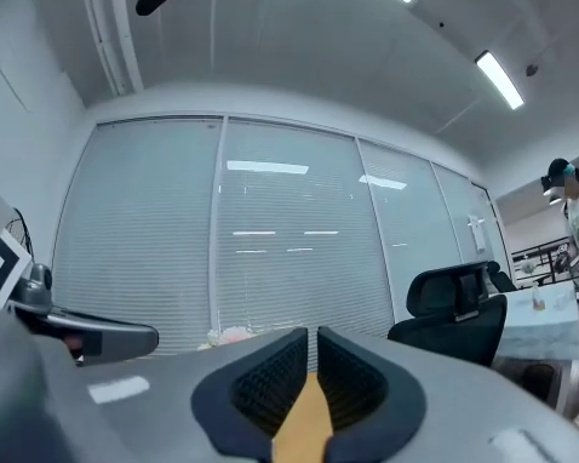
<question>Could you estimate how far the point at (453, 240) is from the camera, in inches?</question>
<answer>57</answer>
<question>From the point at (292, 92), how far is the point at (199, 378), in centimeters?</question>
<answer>201</answer>
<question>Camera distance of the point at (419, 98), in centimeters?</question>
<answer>194</answer>
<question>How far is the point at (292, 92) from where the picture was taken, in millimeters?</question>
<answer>1518</answer>
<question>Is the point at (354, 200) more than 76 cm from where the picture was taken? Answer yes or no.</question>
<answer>yes</answer>
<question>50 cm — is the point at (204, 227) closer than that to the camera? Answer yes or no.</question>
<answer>no</answer>
